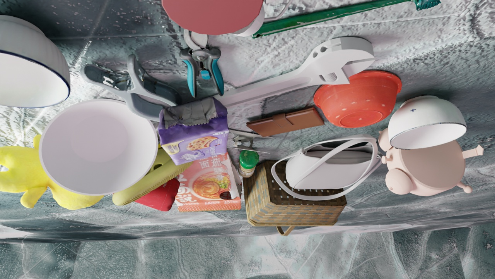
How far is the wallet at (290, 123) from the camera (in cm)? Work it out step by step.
Edge pixels: (250, 128), (319, 114)
Actual size ≈ 12.5 cm
Size in the image = sqrt((319 - 250)^2 + (128 - 114)^2) = 70 px
Focal length ≈ 350 px
Distance = focal length * actual size / size in the image = 350 * 12.5 / 70 = 62.5 cm
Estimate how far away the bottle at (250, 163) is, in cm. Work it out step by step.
Edge pixels: (248, 150), (248, 177)
Actual size ≈ 6.1 cm
Size in the image = 177 - 150 = 27 px
Distance = focal length * actual size / size in the image = 350 * 6.1 / 27 = 79.1 cm
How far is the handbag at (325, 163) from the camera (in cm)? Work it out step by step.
Edge pixels: (276, 182), (380, 157)
Actual size ≈ 22.6 cm
Size in the image = sqrt((380 - 276)^2 + (182 - 157)^2) = 107 px
Distance = focal length * actual size / size in the image = 350 * 22.6 / 107 = 73.9 cm
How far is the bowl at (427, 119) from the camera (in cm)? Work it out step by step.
Edge pixels: (388, 134), (464, 119)
Actual size ≈ 12.7 cm
Size in the image = sqrt((464 - 388)^2 + (134 - 119)^2) = 77 px
Distance = focal length * actual size / size in the image = 350 * 12.7 / 77 = 57.7 cm
